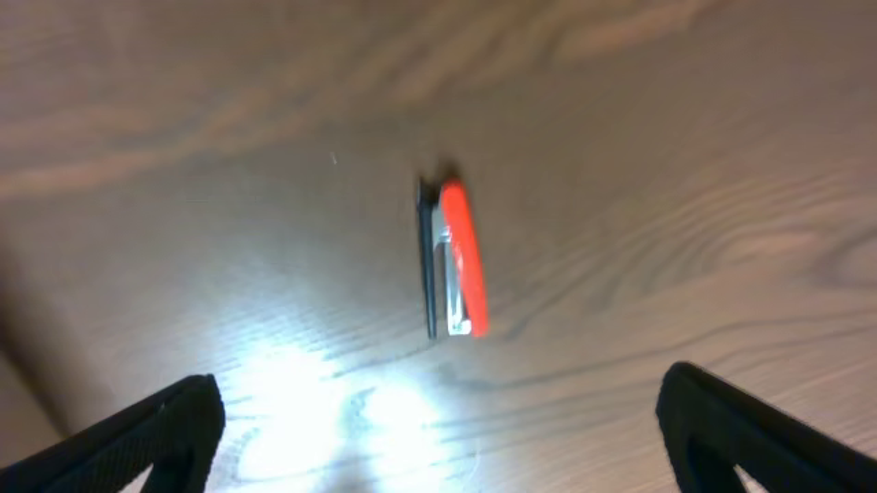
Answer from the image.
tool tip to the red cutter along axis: 0.19 m
